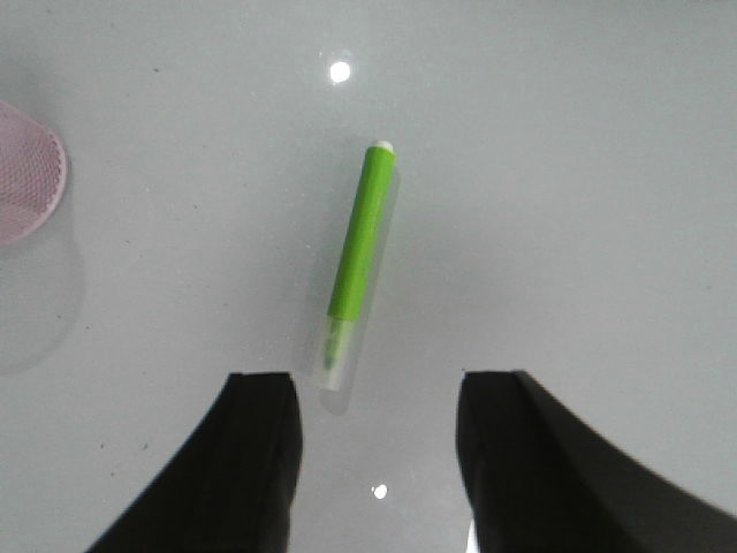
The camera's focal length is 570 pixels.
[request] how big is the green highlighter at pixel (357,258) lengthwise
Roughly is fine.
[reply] 13 cm
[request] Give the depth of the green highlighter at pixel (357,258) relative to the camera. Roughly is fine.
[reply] 29 cm
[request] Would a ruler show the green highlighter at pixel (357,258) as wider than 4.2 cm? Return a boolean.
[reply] false
